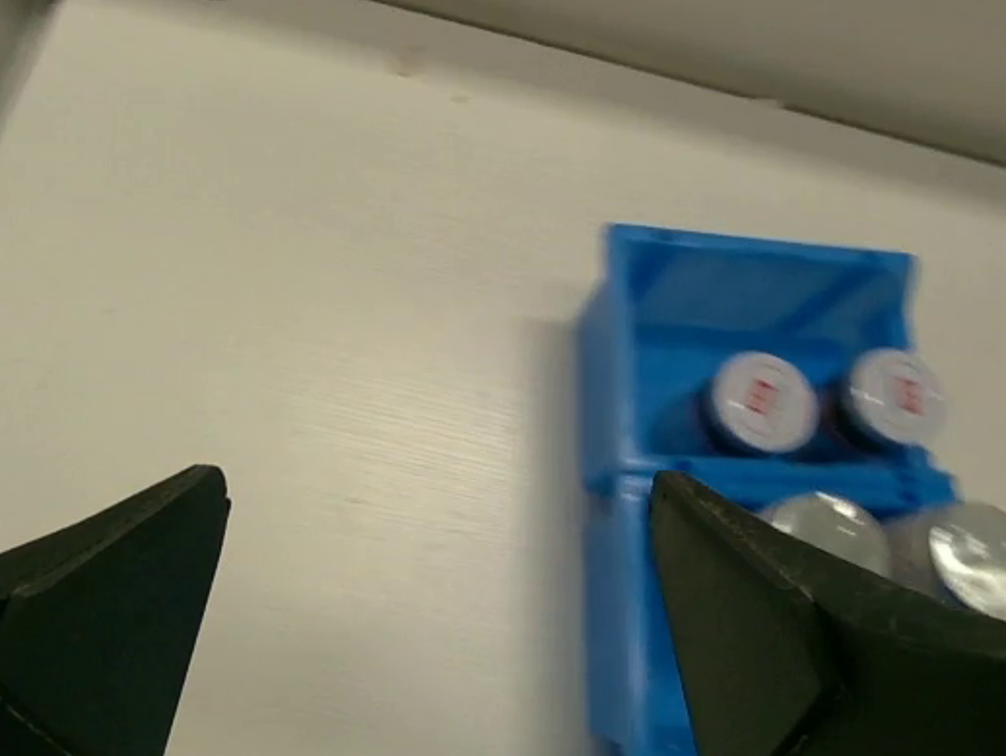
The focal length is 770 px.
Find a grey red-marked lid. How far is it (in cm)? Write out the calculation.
Location: (762, 397)
Opposite edges: (764, 352), (764, 451)
Span in the image = 451 - 352 = 99 px
Real span: about 6.1 cm
Depth = focal length * real span / span in the image = 770 * 6.1 / 99 = 47.4 cm
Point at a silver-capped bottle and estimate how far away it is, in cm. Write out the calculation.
Location: (822, 519)
Opposite edges: (782, 500), (890, 550)
Span in the image = sqrt((890 - 782)^2 + (550 - 500)^2) = 119 px
Real span: about 5.6 cm
Depth = focal length * real span / span in the image = 770 * 5.6 / 119 = 36.2 cm
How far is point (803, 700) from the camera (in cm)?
8.1
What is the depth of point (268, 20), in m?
0.60
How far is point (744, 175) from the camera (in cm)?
61.8
